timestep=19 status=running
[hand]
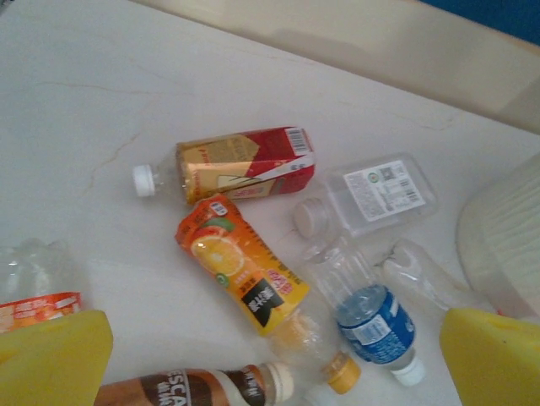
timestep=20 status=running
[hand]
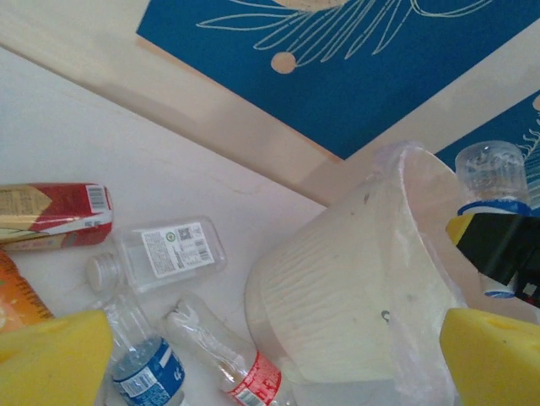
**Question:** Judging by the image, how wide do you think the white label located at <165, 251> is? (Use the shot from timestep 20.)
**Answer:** ~5.8 centimeters

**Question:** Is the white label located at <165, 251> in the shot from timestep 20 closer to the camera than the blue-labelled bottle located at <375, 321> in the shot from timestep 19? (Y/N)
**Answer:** N

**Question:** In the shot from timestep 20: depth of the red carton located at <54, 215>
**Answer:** ~33.3 centimeters

